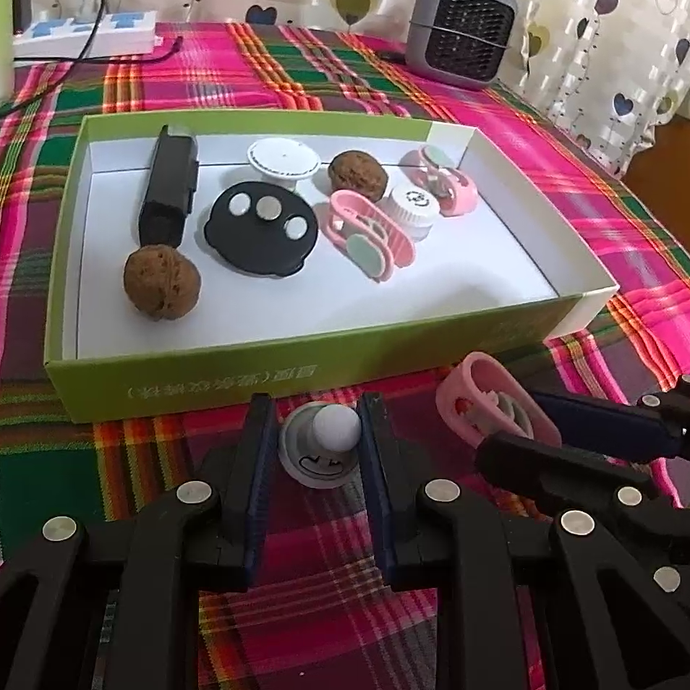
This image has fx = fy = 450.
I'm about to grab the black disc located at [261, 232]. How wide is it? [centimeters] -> 5
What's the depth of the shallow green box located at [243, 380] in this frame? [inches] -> 5
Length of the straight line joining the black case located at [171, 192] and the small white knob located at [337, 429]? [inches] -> 5
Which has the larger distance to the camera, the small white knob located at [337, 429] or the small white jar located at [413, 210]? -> small white jar
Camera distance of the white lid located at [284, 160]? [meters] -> 0.19
